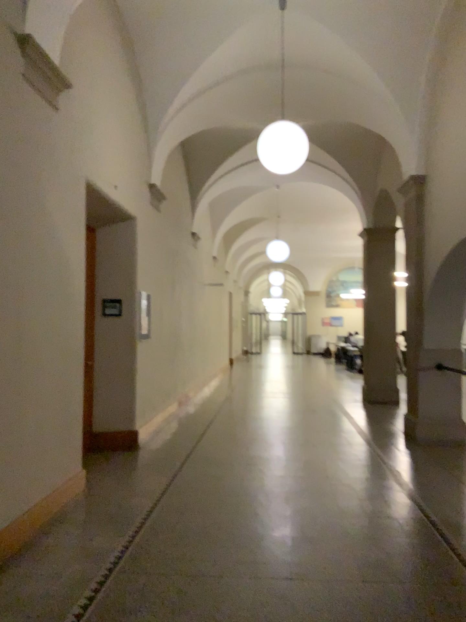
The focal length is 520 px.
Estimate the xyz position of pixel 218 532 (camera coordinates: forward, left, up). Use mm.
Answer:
(3494, 91, -1527)

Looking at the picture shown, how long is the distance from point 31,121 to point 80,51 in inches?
56.2

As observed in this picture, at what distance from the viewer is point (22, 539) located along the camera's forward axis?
3.18 m

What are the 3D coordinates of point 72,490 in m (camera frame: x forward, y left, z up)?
(4.07, 1.25, -1.46)

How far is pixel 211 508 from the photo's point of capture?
12.9 ft

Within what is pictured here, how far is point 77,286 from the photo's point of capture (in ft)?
14.5

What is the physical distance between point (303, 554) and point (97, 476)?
225 centimetres

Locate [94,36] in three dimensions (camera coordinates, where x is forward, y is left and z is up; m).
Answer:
(4.95, 1.30, 2.54)

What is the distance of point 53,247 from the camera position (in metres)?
3.87

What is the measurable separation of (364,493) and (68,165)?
11.7ft

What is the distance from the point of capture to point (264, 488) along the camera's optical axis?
4379 mm

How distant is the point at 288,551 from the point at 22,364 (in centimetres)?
206

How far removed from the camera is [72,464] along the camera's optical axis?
418 cm

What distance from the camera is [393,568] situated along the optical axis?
9.81 ft

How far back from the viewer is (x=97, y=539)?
337 cm

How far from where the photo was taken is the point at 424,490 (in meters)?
4.35
